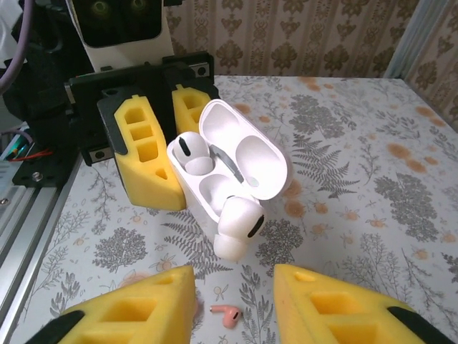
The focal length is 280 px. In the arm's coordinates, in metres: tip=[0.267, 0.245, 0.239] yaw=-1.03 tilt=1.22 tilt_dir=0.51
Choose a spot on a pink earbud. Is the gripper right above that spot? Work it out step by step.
Pink earbud: at (232, 313)
Spot straight below the gripper: below the picture
Gap right in the picture ≈ 0.020 m
Gap up in the picture ≈ 0.058 m
Picture right, in the arm's axes = (cos(yaw), sin(yaw)) = (cos(-1.03), sin(-1.03)) = (0.515, -0.857)
Picture up, in the arm's axes = (-sin(yaw), cos(yaw)) = (0.857, 0.515)
Move = gap right * picture right + gap up * picture up = 0.020 * (0.515, -0.857) + 0.058 * (0.857, 0.515) = (0.060, 0.013) m
Target = tip + move = (0.267, 0.245) + (0.060, 0.013) = (0.327, 0.258) m
Length of the move = sqrt(0.060^2 + 0.013^2) = 0.061 m
Lined up (within 0.02 m)? 0.061 >= 0.02, so no
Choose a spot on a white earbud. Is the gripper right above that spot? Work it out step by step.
White earbud: at (242, 218)
Spot straight below the gripper: below the picture
Gap right in the picture ≈ 0.004 m
Gap up in the picture ≈ 0.023 m
Picture right, in the arm's axes = (cos(yaw), sin(yaw)) = (cos(-1.03), sin(-1.03)) = (0.515, -0.857)
Picture up, in the arm's axes = (-sin(yaw), cos(yaw)) = (0.857, 0.515)
Move = gap right * picture right + gap up * picture up = 0.004 * (0.515, -0.857) + 0.023 * (0.857, 0.515) = (0.022, 0.008) m
Target = tip + move = (0.267, 0.245) + (0.022, 0.008) = (0.289, 0.253) m
Length of the move = sqrt(0.022^2 + 0.008^2) = 0.023 m
Lined up (within 0.02 m)? 0.023 >= 0.02, so no
